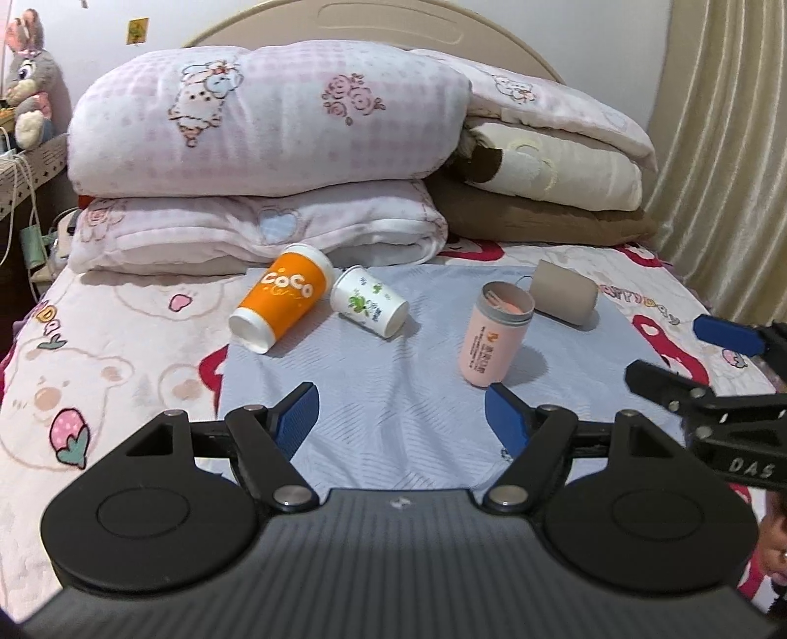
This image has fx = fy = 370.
Q: Is the white paper cup seen at x=362, y=298 over 28 mm across? Reply YES or NO.
A: YES
Q: what move in the camera's directions, left/right, up/down and forward/back, gets the white paper cup seen at x=362, y=298 to where the orange cup seen at x=296, y=280 is? In mm, please. Count right and up and forward as positive.
A: [-78, 21, -6]
